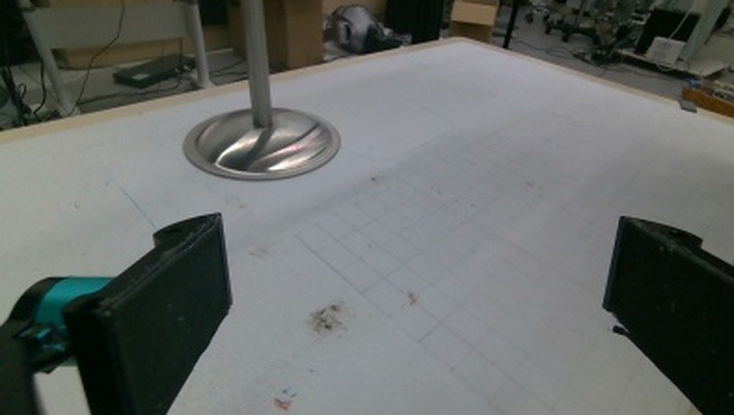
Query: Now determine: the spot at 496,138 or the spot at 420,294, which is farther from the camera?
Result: the spot at 496,138
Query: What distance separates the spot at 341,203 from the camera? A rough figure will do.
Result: 333 mm
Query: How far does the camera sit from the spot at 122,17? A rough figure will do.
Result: 1662 mm
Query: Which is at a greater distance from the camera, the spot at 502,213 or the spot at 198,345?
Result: the spot at 502,213
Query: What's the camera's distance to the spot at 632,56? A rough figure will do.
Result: 2988 mm
